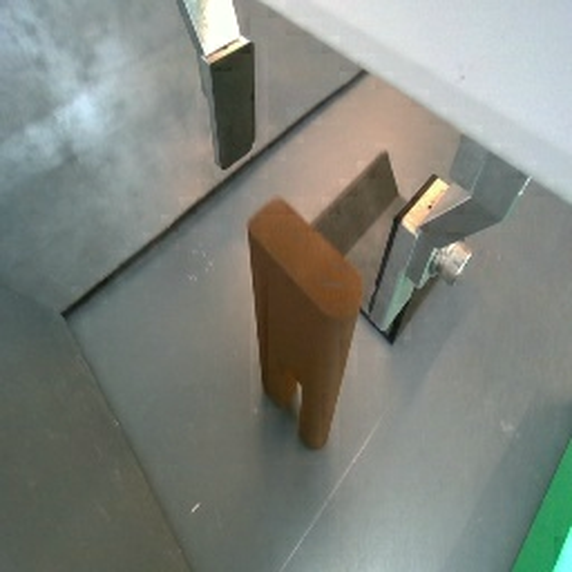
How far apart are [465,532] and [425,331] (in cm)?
12.4

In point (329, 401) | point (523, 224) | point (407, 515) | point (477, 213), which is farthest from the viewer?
point (523, 224)

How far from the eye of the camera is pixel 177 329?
32.2 cm

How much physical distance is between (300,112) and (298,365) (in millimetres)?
314

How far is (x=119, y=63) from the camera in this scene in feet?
1.123

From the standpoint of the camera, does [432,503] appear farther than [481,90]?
Yes

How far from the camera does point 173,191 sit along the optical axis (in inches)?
14.45

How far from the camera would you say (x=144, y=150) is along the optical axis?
0.353m

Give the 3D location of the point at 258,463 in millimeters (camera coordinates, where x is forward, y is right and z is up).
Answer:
(269, -17, -101)

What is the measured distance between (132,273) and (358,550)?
273 millimetres

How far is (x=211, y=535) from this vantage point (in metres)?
0.248

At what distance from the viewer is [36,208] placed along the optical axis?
12.19 inches

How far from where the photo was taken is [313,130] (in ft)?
1.467

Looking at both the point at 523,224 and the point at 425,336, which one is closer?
the point at 425,336

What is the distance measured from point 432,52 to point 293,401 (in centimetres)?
24.8

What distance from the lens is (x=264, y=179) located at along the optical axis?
0.408 m

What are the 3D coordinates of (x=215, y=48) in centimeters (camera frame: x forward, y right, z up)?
(13.0, -2.4, 6.7)

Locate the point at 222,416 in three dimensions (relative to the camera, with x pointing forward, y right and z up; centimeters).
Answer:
(28.6, -4.7, -7.9)

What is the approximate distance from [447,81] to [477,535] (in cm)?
26.4

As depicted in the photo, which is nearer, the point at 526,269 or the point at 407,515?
the point at 407,515

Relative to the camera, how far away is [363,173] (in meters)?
0.359

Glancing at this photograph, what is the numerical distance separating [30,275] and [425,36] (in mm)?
348

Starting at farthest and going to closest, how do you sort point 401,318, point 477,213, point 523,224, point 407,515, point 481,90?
point 523,224 > point 401,318 > point 407,515 > point 477,213 > point 481,90
